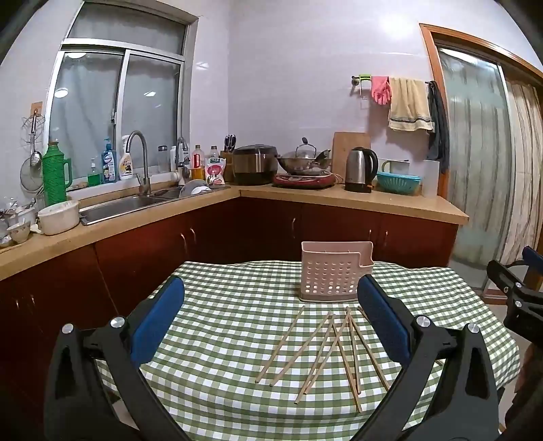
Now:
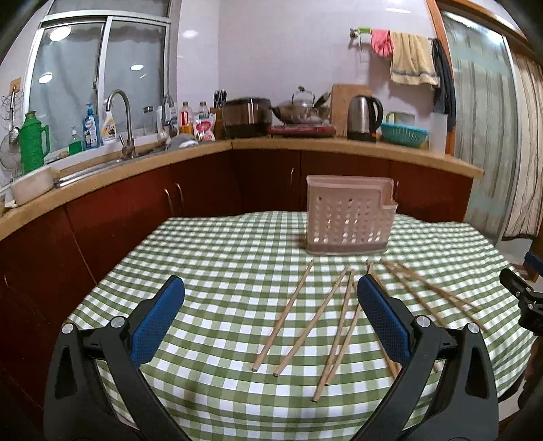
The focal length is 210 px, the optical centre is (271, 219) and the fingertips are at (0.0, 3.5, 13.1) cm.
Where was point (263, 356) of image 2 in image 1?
[262, 373]
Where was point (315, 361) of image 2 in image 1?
[298, 378]
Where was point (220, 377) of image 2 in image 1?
[233, 386]
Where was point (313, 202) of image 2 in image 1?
[305, 263]
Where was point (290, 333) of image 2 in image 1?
[282, 359]
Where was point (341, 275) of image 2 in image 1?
[324, 319]
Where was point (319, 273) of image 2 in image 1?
[307, 316]
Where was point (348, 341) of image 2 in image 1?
[323, 366]
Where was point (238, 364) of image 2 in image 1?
[246, 378]
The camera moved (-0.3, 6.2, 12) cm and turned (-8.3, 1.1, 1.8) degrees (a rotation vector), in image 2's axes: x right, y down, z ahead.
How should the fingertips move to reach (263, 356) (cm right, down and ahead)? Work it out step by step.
Match in image 1: (262, 373)
Lens distortion: too large to triangulate
Depth ≈ 21.6 cm
Right of the camera ≈ -1.0 cm
Down from the camera ≈ 16.8 cm
Offset = (right, down, depth) − fingertips = (-1.0, 16.8, 21.6) − (0.0, 3.5, 13.1) = (-1.0, 13.3, 8.5) cm
Between the fingers? no
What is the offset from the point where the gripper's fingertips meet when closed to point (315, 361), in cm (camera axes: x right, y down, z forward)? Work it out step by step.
Match in image 1: (298, 378)
Lens distortion: too large to triangulate
Depth ≈ 20.6 cm
Right of the camera ≈ 5.2 cm
Down from the camera ≈ 17.2 cm
Offset = (right, down, depth) − fingertips = (5.2, 17.2, 20.6) − (0.0, 3.5, 13.1) = (5.2, 13.7, 7.5) cm
Between the fingers? no
